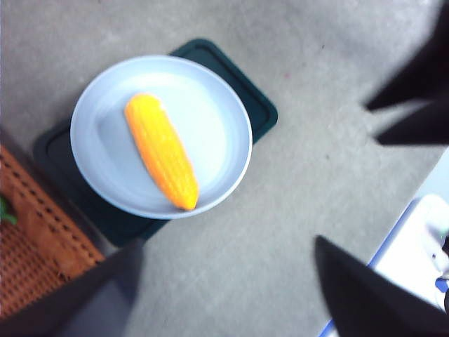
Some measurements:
**the corn at (x=162, y=152) how wide**
48mm

**Please give distance of the plate at (x=218, y=113) from the corn at (x=162, y=152).**
103mm

**Give the true size of the corn at (x=162, y=152) along its longest axis.**
148mm

**What distance is the plate at (x=218, y=113) from the camera at?**
414mm

